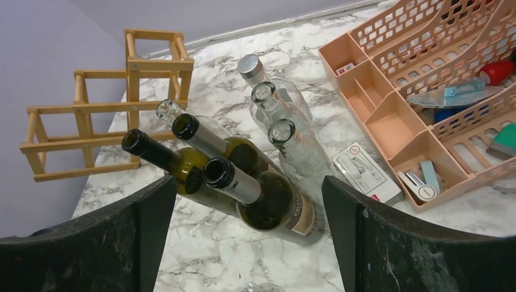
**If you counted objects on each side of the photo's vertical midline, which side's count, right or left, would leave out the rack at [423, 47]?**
Left.

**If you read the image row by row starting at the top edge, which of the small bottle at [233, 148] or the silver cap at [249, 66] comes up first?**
The silver cap.

